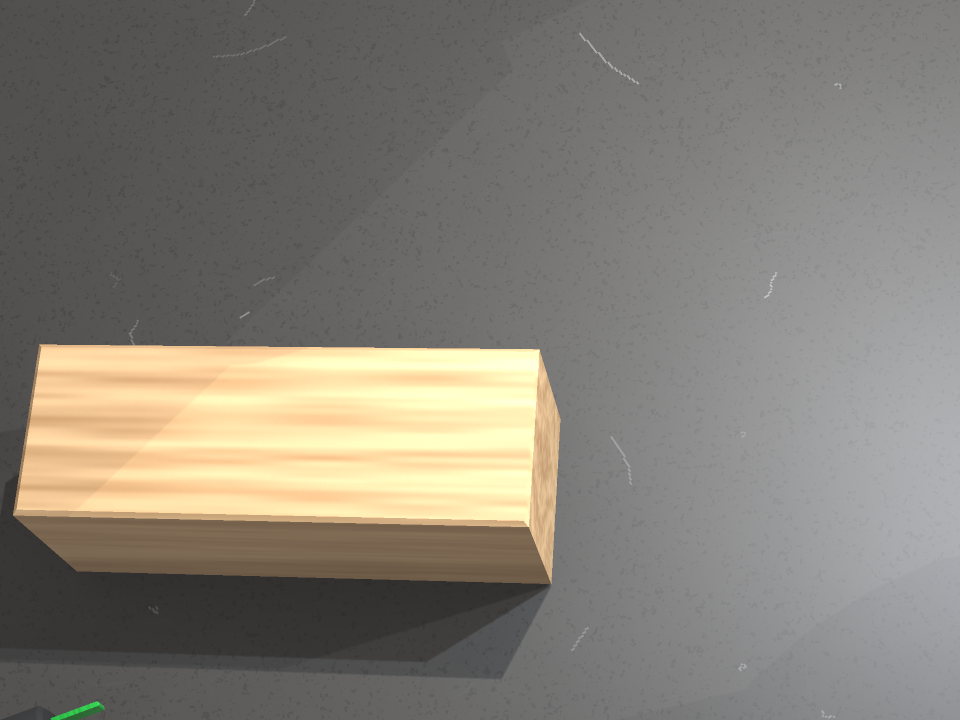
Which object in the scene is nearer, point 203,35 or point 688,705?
point 688,705

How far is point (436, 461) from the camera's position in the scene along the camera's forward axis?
1.998ft

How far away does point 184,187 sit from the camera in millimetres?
728

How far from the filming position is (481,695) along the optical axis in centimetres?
64.6

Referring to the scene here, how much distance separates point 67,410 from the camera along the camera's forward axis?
0.632 metres

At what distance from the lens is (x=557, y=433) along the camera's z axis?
66.7cm

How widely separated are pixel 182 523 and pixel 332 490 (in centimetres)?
4.7

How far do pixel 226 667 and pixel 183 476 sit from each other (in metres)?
0.076

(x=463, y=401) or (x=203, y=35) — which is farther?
(x=203, y=35)

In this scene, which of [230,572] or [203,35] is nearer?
[230,572]

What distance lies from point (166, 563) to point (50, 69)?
20.0cm

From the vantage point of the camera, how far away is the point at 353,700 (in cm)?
65.1

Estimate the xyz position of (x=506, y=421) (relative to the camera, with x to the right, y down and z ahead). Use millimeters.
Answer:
(8, 18, 611)

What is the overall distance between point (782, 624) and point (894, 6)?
221mm

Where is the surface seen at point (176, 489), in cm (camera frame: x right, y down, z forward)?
(-9.0, 3.8, 61.7)

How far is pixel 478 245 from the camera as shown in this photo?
2.308 ft

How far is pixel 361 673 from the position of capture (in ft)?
2.146
